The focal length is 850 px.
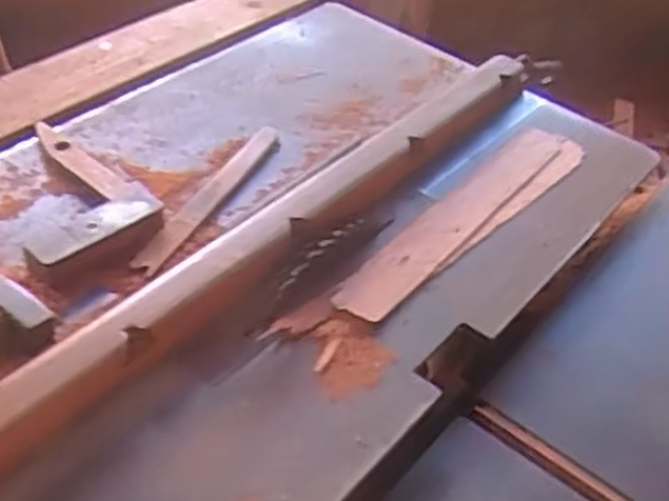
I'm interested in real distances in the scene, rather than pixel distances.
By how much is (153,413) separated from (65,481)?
0.272 ft

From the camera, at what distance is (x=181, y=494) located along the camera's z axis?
23.49 inches

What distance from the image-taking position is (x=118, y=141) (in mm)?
900

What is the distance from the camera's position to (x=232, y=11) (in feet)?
3.735

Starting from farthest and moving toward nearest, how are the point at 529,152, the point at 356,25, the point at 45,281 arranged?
the point at 356,25, the point at 529,152, the point at 45,281

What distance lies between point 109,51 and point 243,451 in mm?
594

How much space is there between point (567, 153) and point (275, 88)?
35.1 centimetres

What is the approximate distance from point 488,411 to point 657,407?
0.559ft

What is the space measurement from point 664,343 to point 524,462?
0.773 ft

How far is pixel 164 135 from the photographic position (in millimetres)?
914

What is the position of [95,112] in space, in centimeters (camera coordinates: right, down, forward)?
(-26.3, -15.3, 92.1)

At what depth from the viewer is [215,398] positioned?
0.665 m

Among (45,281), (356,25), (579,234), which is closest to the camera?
(45,281)

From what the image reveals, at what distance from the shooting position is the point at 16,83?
3.040ft

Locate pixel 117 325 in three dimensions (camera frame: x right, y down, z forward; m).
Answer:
(-0.166, 0.058, 0.642)

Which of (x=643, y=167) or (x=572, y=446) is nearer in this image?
(x=572, y=446)

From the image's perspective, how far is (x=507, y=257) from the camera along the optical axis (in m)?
0.838

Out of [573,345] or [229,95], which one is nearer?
[573,345]

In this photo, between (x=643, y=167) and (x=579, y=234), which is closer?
(x=579, y=234)

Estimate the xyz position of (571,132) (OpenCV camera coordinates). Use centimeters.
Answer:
(28.8, -14.4, 104.8)

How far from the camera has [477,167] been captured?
0.958 meters

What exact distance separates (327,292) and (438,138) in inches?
11.48

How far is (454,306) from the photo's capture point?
771mm
